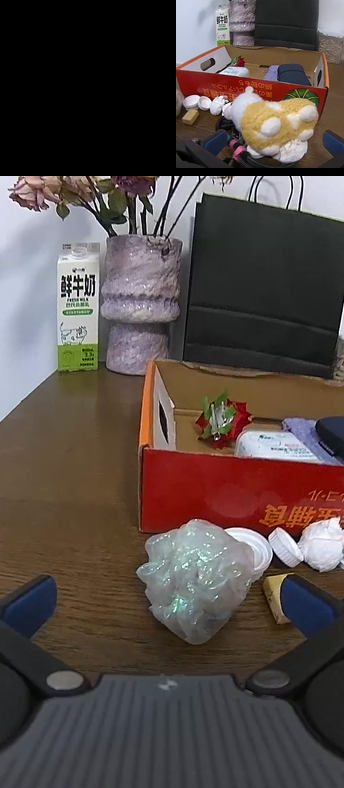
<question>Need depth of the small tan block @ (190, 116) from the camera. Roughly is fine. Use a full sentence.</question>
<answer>The camera depth at the small tan block @ (190, 116) is 25 cm.</answer>
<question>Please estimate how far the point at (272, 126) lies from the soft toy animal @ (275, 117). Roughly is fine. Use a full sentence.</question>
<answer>Measured point to point, the point at (272, 126) and the soft toy animal @ (275, 117) are 1 cm apart.</answer>
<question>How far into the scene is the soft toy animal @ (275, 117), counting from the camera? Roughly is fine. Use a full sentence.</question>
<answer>The soft toy animal @ (275, 117) is at a depth of 15 cm.</answer>
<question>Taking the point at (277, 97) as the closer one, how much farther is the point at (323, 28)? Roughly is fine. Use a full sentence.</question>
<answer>Relative to the camera, the point at (323, 28) is deeper than the point at (277, 97) by 34 cm.</answer>
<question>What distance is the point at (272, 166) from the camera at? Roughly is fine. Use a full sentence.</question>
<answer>From the viewpoint of this photo, the point at (272, 166) is 16 cm away.</answer>
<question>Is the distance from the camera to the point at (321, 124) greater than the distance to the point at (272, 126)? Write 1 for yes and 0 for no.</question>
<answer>1</answer>
